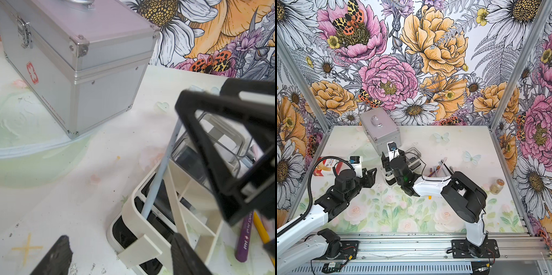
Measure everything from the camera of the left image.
Fingertips: closer than 20 cm to the toothbrush holder near (128,211)? (yes/no) -> yes
Where does the pale blue toothbrush near (161,172) sit, left or right, with respect to the gripper? -> right
Break down the path from the hand to the silver metal case near (82,71) into its three gripper-frame parts. Give it in cm. A rough figure will do. Just the number. Use signs: + is right and down and forward. -> (-5, -6, 18)
What distance separates the pale blue toothbrush near (161,172) from the camera? Give it in cm. A rough figure will do. Just the number. -> 18
